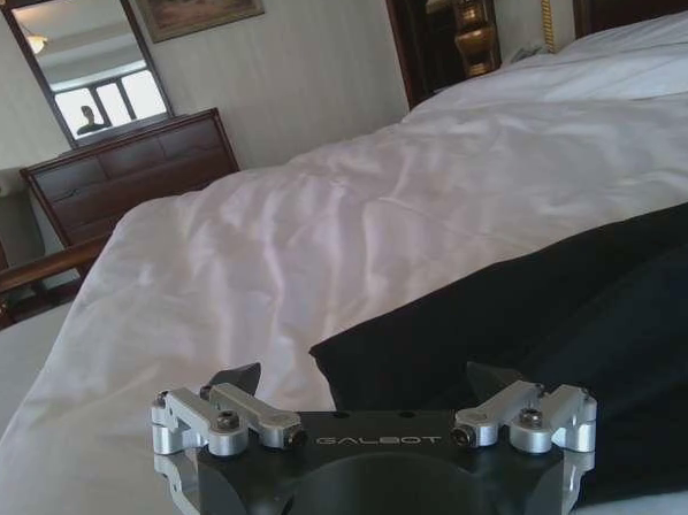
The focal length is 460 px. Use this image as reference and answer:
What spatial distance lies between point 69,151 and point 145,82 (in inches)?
27.59

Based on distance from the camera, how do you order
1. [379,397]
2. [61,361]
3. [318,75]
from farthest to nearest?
1. [318,75]
2. [61,361]
3. [379,397]

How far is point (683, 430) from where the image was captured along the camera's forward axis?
215 mm

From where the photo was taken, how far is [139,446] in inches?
11.01

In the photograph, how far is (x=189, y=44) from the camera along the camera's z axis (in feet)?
10.226

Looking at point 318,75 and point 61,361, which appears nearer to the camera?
point 61,361

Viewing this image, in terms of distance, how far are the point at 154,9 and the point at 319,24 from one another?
114.4cm

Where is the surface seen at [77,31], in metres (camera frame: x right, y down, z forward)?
(-1.660, -1.409, 2.827)

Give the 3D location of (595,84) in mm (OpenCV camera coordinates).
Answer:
(564, -389, 1026)

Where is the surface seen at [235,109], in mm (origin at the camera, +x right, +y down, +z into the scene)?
(-795, -1080, 3331)

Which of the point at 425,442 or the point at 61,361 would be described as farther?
the point at 61,361

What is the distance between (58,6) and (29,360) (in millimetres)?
2675

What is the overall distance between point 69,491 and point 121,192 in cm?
280.0

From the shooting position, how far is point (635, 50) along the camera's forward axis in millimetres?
1048

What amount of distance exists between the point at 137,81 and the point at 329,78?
1.377 m

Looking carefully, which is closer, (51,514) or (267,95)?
(51,514)

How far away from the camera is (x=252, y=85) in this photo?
3.333 metres

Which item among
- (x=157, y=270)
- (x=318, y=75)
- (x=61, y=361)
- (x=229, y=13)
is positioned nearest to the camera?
(x=61, y=361)

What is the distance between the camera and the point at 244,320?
456 millimetres

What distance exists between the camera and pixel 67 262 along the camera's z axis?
1.399 m

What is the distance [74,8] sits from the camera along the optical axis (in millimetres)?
2790

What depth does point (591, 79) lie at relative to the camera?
1036 mm

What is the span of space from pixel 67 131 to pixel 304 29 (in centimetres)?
178.9
